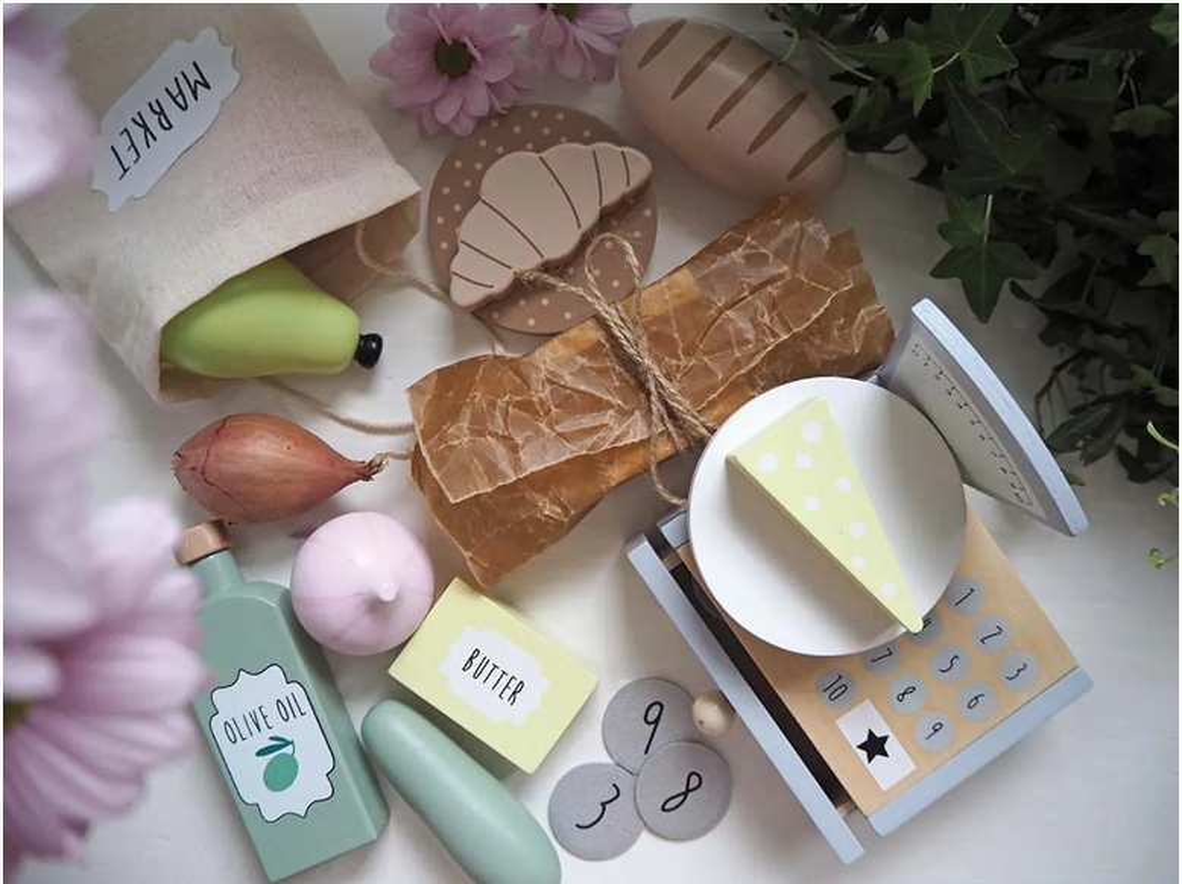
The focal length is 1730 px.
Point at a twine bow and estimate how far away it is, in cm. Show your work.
Position in the image: (635, 357)
Edges: (587, 248), (684, 503)
Size in pixels = sqrt((684 - 587)**2 + (503 - 248)**2) = 273 px
Real size ~ 8.5 cm
Depth = focal length * real size / size in pixels = 1730 * 8.5 / 273 = 53.9 cm
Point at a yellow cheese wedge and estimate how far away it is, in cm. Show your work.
Position in the image: (828, 501)
Edges: (774, 426), (919, 629)
Size in pixels = sqrt((919 - 774)**2 + (629 - 426)**2) = 249 px
Real size ~ 7.4 cm
Depth = focal length * real size / size in pixels = 1730 * 7.4 / 249 = 51.4 cm
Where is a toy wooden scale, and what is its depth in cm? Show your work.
Position in the image: (853, 652)
Edges: (834, 848), (930, 306)
Size in pixels = sqrt((930 - 834)**2 + (848 - 306)**2) = 550 px
Real size ~ 17.0 cm
Depth = focal length * real size / size in pixels = 1730 * 17.0 / 550 = 53.5 cm
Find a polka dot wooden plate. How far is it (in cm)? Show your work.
Position in the image: (468, 190)
Edges: (480, 123), (590, 315)
Size in pixels = sqrt((590 - 480)**2 + (315 - 123)**2) = 221 px
Real size ~ 7.2 cm
Depth = focal length * real size / size in pixels = 1730 * 7.2 / 221 = 56.4 cm
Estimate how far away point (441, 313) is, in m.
0.572
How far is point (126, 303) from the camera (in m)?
0.530
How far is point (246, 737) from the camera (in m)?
0.544
